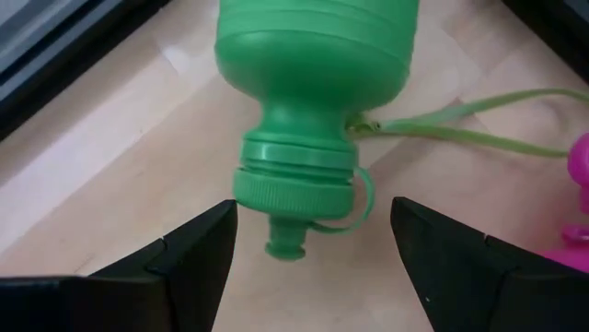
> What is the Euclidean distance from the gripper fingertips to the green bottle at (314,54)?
5.6 cm
